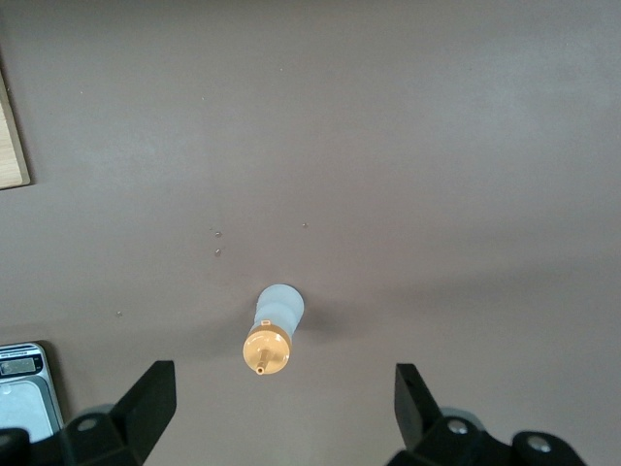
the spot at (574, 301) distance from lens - 569 millimeters
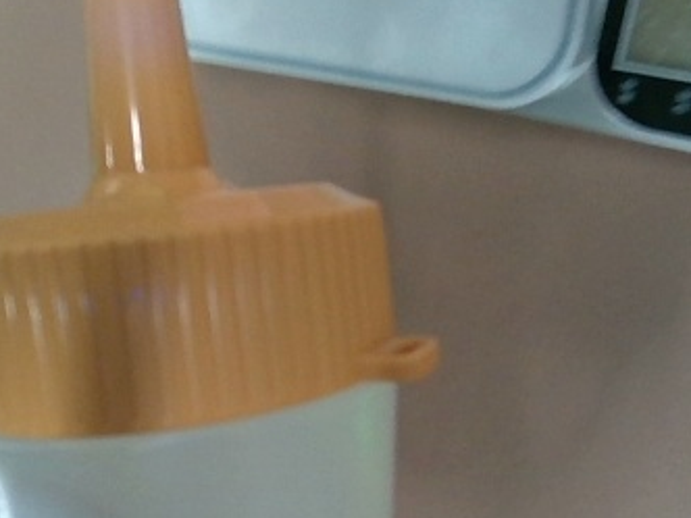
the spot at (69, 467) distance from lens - 81 millimeters
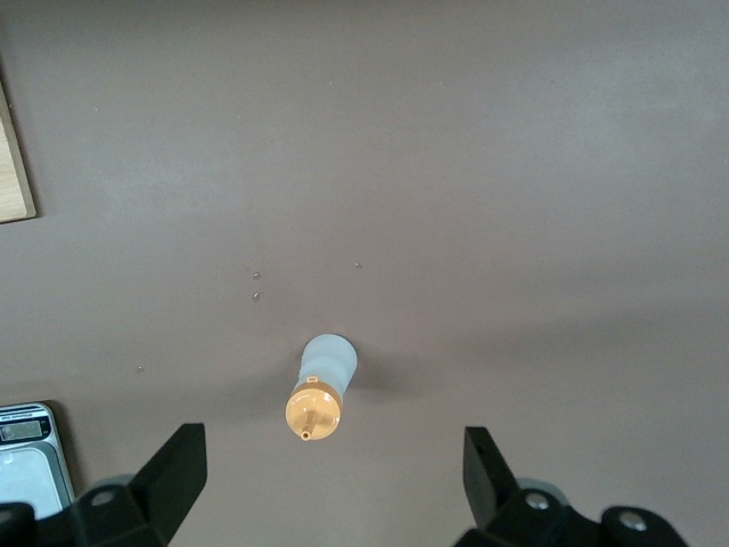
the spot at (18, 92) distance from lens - 536 millimeters
